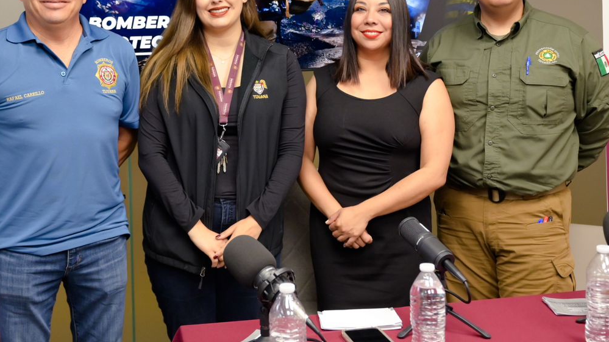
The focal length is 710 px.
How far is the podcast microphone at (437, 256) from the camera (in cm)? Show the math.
Edges: (400, 222), (467, 286)
Physical size across the line of sight ~ 22.2 cm
Size in pixels = sqrt((467 - 400)**2 + (286 - 222)**2) = 93 px
Distance from the camera = focal length * physical size / size in pixels = 710 * 22.2 / 93 = 169.5 cm
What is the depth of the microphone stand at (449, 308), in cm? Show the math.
Edges: (397, 335), (490, 335)
Physical size across the line of sight ~ 23.3 cm
Size in pixels = 490 - 397 = 93 px
Distance from the camera = focal length * physical size / size in pixels = 710 * 23.3 / 93 = 177.9 cm
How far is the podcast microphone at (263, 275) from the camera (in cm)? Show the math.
Edges: (226, 245), (278, 292)
Physical size across the line of sight ~ 15.6 cm
Size in pixels = sqrt((278 - 226)**2 + (292 - 245)**2) = 70 px
Distance from the camera = focal length * physical size / size in pixels = 710 * 15.6 / 70 = 158.2 cm
